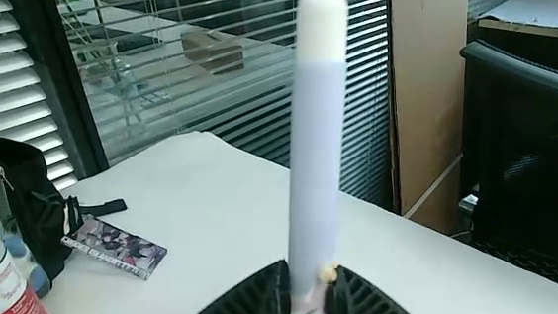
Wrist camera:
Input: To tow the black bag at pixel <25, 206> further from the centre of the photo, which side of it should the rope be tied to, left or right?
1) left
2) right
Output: 1)
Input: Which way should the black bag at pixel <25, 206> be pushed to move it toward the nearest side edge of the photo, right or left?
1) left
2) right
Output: 1)
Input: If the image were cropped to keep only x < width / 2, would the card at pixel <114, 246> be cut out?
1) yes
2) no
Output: 2)
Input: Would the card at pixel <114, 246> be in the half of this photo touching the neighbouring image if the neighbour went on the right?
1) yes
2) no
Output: 2)
